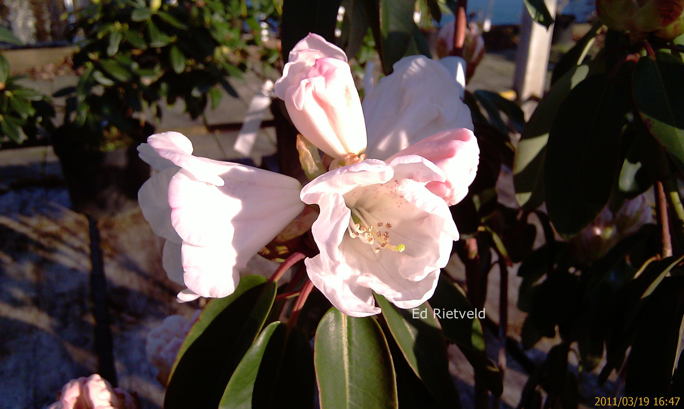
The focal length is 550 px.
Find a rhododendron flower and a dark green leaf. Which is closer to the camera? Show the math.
Rhododendron flower: pixel (210, 214), depth ≈ 22.1 cm
Dark green leaf: pixel (585, 151), depth ≈ 32.5 cm
Compare the depths: 22.1 < 32.5
Answer: rhododendron flower
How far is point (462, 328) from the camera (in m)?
0.322
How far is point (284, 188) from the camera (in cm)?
24.3
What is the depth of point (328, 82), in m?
0.230
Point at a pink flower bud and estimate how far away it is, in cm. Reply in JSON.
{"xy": [323, 98], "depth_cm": 23.2}
